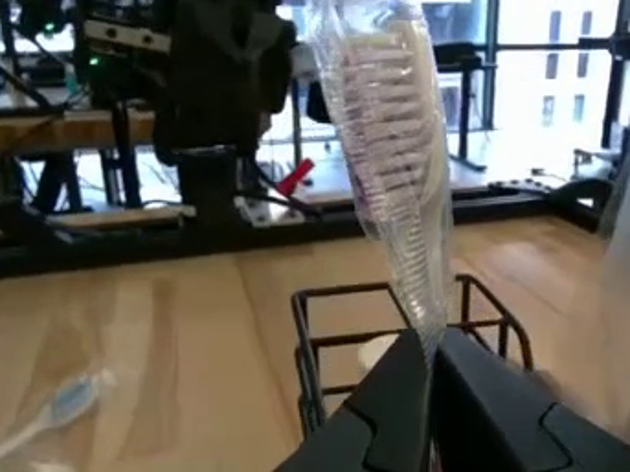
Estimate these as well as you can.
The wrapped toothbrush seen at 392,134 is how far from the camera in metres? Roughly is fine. about 0.11 m
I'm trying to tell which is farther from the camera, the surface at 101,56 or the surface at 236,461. the surface at 101,56
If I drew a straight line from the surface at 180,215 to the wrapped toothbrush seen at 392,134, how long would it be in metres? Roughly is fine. about 0.51 m
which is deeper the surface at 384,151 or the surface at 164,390 the surface at 164,390
